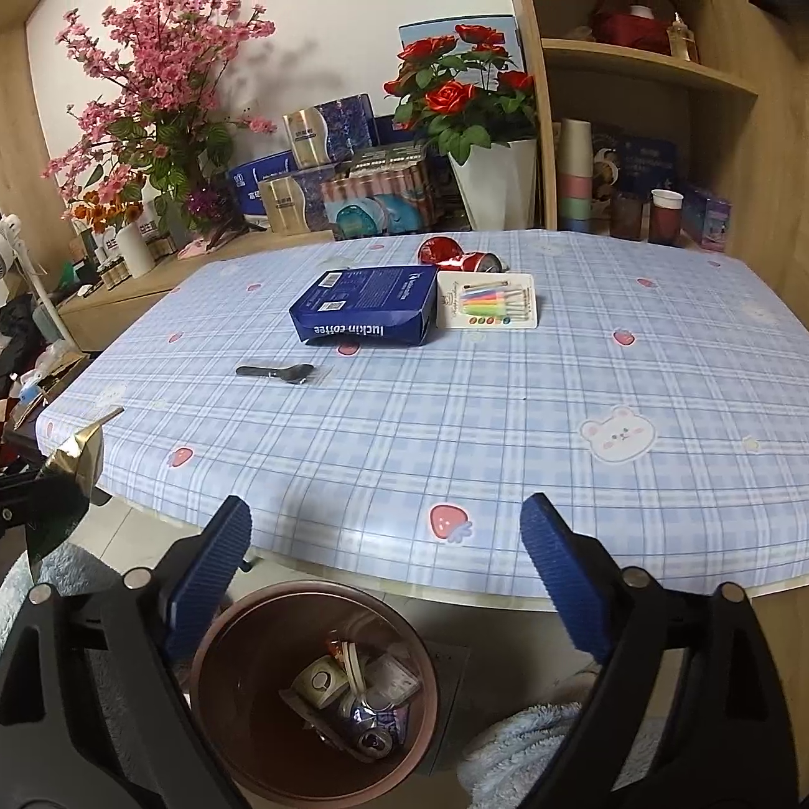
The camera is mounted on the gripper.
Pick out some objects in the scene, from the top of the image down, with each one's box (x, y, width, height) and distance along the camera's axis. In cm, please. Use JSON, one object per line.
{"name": "red artificial rose", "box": [424, 80, 51, 34], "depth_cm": 43.5}
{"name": "pink artificial flower", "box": [248, 117, 29, 17], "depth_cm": 79.3}
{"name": "stacked paper cups", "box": [556, 119, 36, 113], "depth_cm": 49.6}
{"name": "white flower pot", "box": [449, 139, 87, 92], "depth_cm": 57.6}
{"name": "blue coffee box", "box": [229, 150, 68, 66], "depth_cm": 95.0}
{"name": "white flower pot", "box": [116, 222, 39, 56], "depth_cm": 103.6}
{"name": "red soda can", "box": [437, 252, 67, 21], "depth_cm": 40.9}
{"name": "blue coffee box", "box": [289, 265, 148, 80], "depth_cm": 37.9}
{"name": "colorful pen pack", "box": [436, 271, 102, 58], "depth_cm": 40.4}
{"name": "black plastic spoon", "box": [235, 364, 80, 20], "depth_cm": 38.7}

